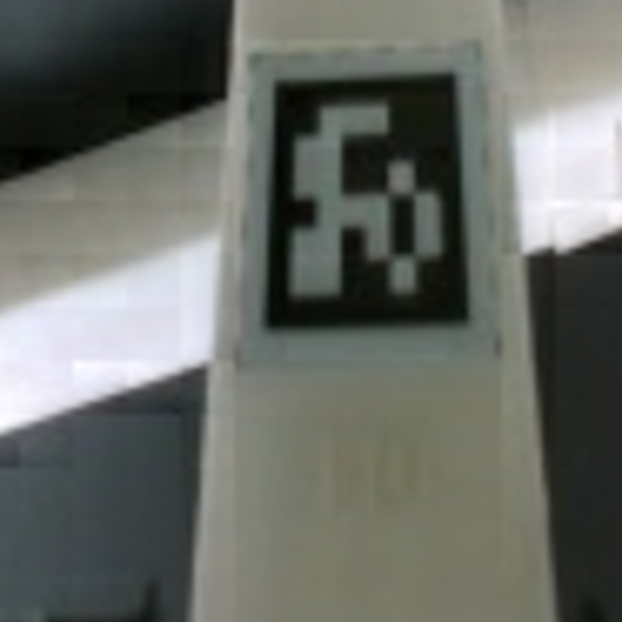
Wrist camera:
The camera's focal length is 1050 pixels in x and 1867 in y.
Operator: Can you see whether the spot at pixel (578,371) or the spot at pixel (10,391) is farther from the camera?
Robot: the spot at pixel (578,371)
Operator: The spot at pixel (130,237): less than 100 mm from camera?
Robot: nope
Operator: is the spot at pixel (391,290) closer than 40 mm to the camera
Robot: nope
Operator: Which one is farther, camera-wise: the spot at pixel (90,451) or the spot at pixel (311,210)?
Robot: the spot at pixel (90,451)
Operator: Find the distance between the spot at pixel (364,237) and the camera.
Robot: roughly 86 mm
